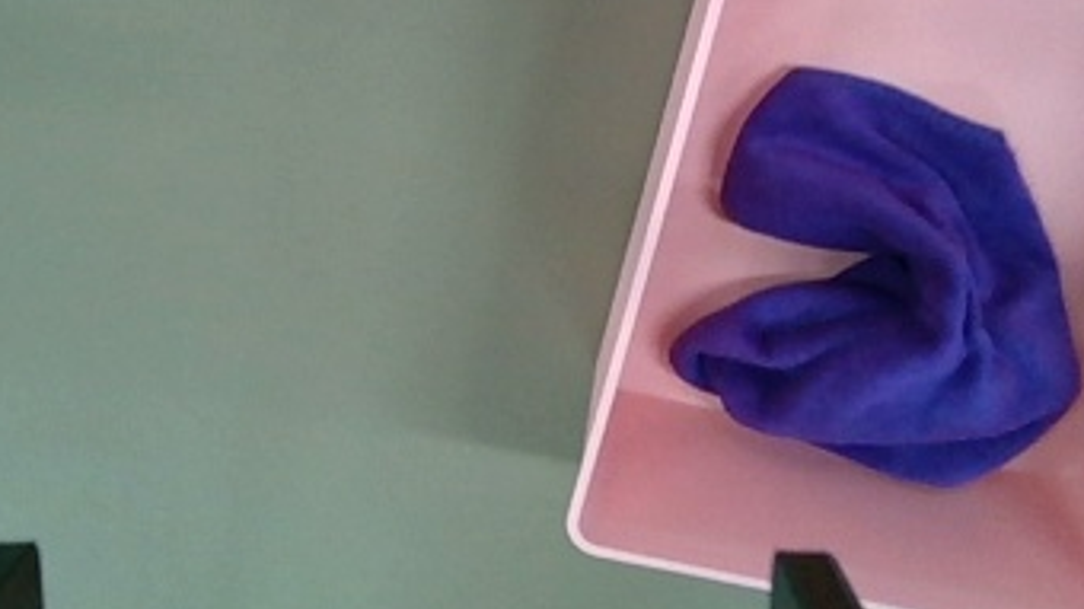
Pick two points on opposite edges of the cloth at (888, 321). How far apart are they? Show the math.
Actual size ≈ 14.3 cm
Endpoints: (844, 455), (956, 119)
Size in pixels = √((956 - 844)² + (455 - 119)²) = 354 px
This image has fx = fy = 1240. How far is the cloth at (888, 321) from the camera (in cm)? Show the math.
Distance = focal length × actual size / size in pixels = 1240 × 14.3 / 354 = 50.1 cm
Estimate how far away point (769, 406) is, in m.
0.504
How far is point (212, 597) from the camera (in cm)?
61.8
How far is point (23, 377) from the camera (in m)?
0.575
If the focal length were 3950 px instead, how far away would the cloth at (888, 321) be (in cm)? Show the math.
Distance = focal length × actual size / size in pixels = 3950 × 14.3 / 354 = 159.6 cm
